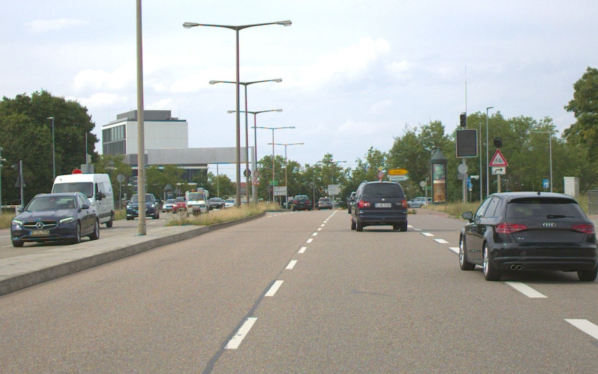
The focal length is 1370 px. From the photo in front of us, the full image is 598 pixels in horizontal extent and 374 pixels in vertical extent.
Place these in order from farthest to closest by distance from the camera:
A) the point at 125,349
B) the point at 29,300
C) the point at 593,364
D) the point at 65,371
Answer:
the point at 29,300 > the point at 125,349 > the point at 593,364 > the point at 65,371

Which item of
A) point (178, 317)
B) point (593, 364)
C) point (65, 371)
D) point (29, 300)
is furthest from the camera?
point (29, 300)

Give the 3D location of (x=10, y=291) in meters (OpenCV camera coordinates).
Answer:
(-3.81, 1.37, 18.07)

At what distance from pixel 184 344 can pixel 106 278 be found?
9.45 m

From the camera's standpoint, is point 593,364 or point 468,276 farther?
point 468,276

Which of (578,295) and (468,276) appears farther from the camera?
(468,276)

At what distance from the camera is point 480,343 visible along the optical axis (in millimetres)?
13104

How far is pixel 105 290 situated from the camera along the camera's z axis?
19.5m

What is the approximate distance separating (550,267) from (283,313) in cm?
573

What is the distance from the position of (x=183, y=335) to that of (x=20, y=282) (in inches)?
219

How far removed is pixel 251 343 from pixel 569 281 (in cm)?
997

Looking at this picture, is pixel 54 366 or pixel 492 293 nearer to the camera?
pixel 54 366

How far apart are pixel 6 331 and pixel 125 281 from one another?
722 cm

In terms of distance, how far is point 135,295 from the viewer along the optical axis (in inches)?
733

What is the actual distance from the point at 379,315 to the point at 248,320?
5.40 feet

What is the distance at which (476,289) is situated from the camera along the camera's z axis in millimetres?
20080

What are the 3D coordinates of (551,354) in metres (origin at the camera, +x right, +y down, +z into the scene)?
(2.27, 1.50, 12.29)

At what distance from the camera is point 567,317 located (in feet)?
51.9

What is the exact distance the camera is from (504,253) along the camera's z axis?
21.1 meters

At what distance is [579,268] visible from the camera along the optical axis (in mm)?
20287

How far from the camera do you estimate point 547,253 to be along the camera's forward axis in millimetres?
20183

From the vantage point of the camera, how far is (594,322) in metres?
15.1

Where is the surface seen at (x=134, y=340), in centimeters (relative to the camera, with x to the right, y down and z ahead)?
(-159, 147, 1319)
